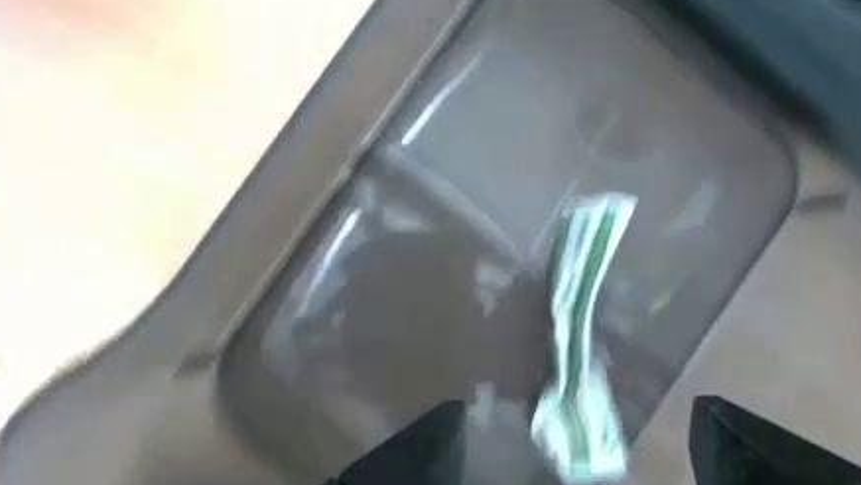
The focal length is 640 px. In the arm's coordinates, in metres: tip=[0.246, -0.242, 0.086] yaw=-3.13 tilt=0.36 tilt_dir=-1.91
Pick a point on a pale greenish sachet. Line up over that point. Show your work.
Pale greenish sachet: pixel (582, 342)
Going straight down, the gripper lands at: (511, 368)
Error right in the image ≈ 0.021 m
Error up in the image ≈ 0.008 m
Image right, in the arm's axes = (cos(yaw), sin(yaw)) = (cos(-3.13), sin(-3.13)) = (-1.000, -0.012)
Image up, in the arm's axes = (-sin(yaw), cos(yaw)) = (0.012, -1.000)
Move = error right × image right + error up × image up = 0.021 × (-1.000, -0.012) + 0.008 × (0.012, -1.000) = (-0.021, -0.008) m
Target = tip + move = (0.246, -0.242) + (-0.021, -0.008) = (0.225, -0.250) m
Length of the move = √((-0.021)² + (-0.008)²) = 0.022 m
Lined up before moving (within 0.02 m)? 0.022 ≥ 0.02, so no
